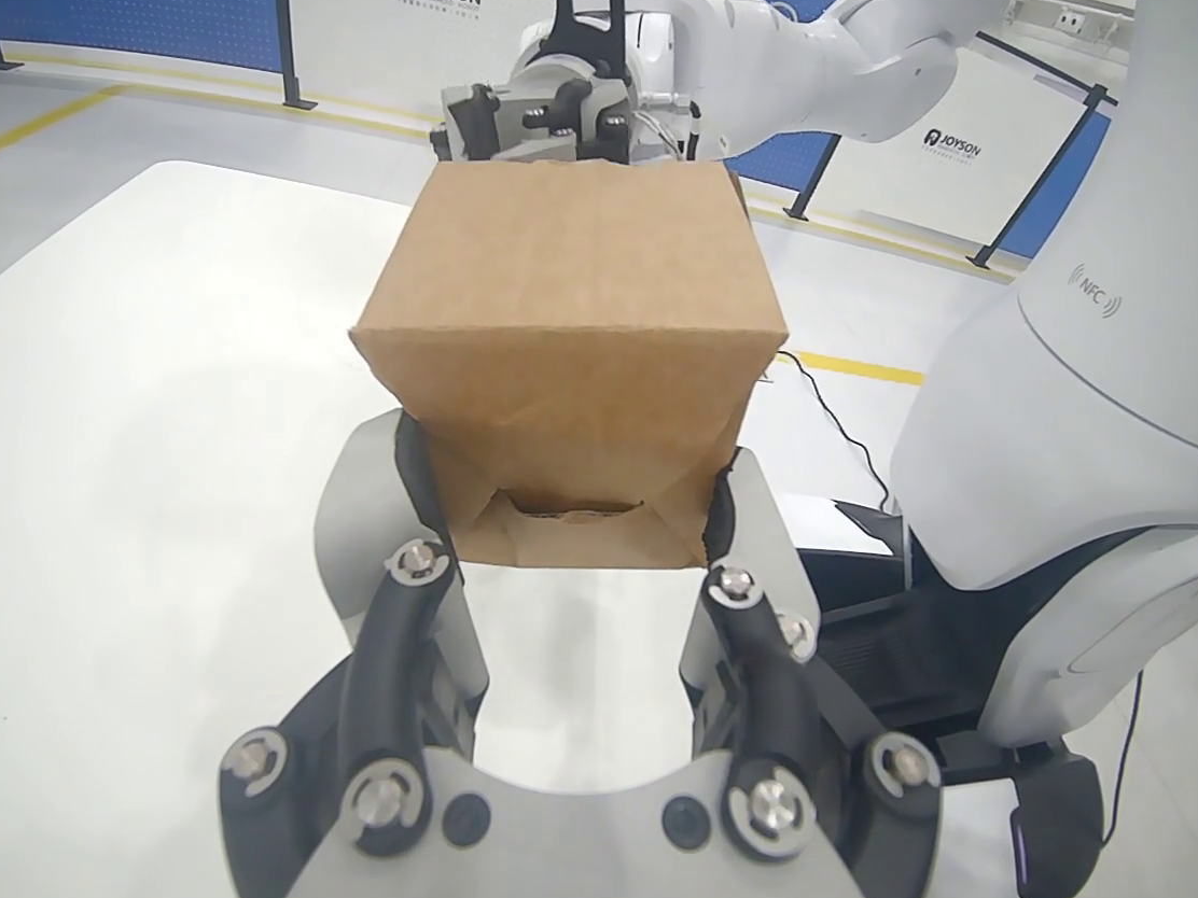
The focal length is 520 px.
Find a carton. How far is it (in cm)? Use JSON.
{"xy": [579, 281], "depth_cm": 9.3}
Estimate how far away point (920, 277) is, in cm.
284.4
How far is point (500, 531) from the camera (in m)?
0.133
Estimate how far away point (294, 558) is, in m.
0.294
